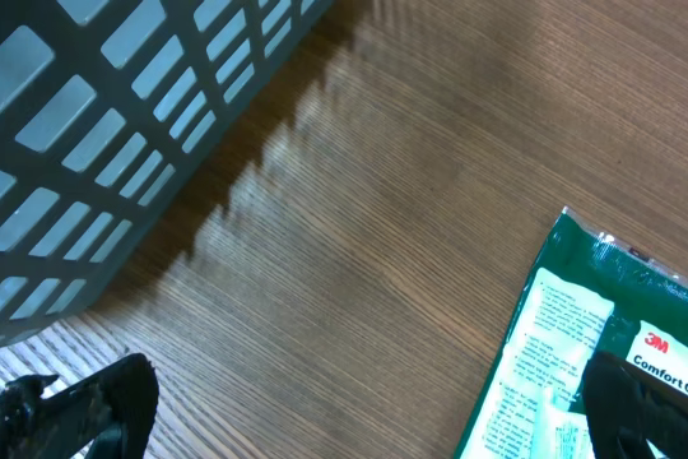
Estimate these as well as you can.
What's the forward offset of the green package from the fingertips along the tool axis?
14.7 cm
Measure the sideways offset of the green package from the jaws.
right by 15.0 cm
